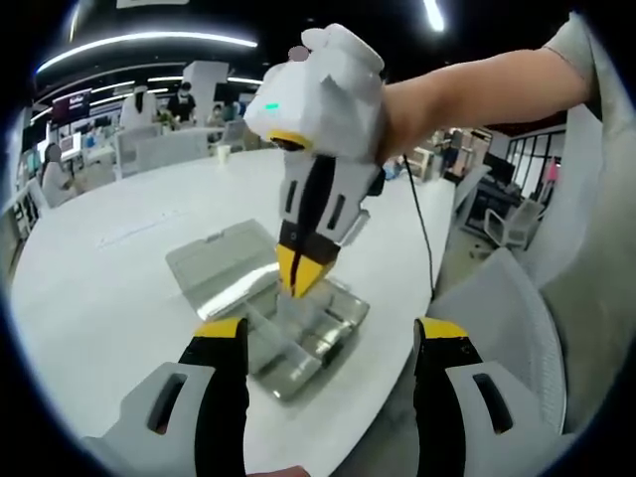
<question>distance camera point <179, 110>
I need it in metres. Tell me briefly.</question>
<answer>Point <179, 110> is at a depth of 2.612 metres.</answer>
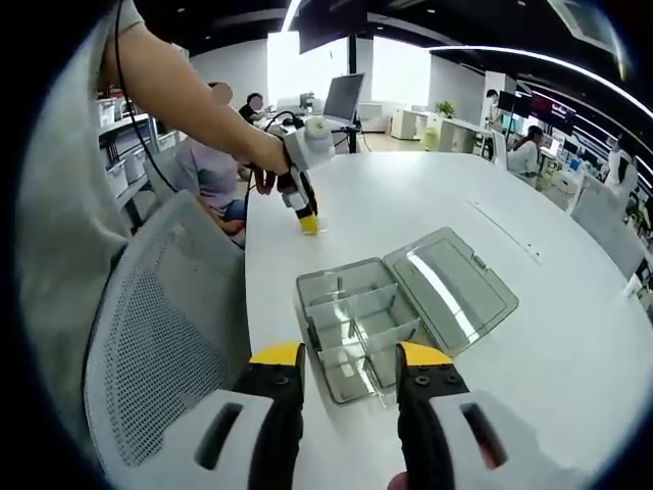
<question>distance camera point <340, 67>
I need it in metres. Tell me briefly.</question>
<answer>Point <340, 67> is at a depth of 2.948 metres.</answer>
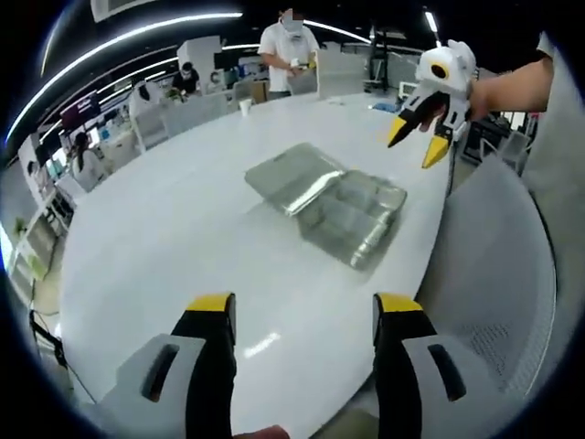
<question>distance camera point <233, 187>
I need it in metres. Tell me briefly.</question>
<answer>Point <233, 187> is at a depth of 0.412 metres.</answer>
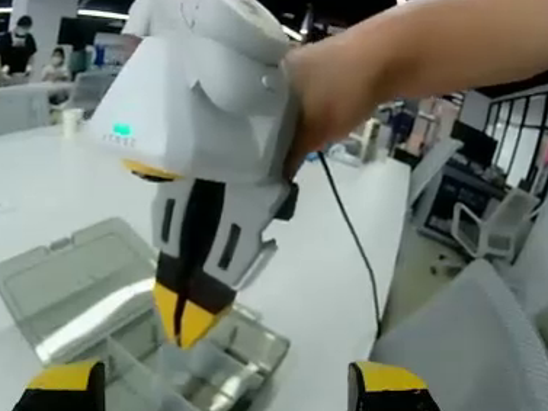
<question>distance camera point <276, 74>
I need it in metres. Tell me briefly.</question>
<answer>Point <276, 74> is at a depth of 0.093 metres.</answer>
